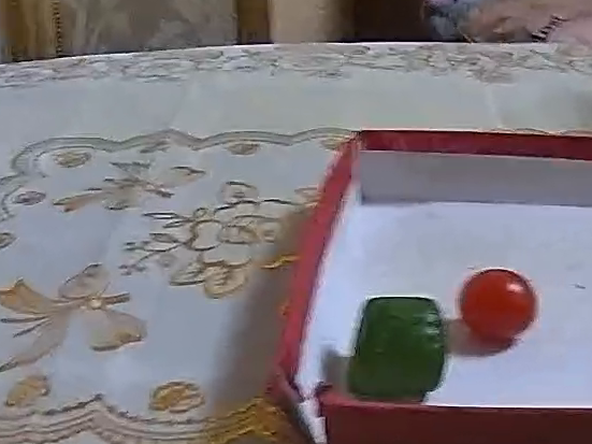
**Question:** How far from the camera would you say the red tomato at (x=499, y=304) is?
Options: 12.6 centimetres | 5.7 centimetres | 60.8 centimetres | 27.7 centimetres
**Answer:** 27.7 centimetres

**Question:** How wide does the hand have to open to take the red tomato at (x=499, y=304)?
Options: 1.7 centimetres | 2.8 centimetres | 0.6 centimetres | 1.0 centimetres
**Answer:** 2.8 centimetres

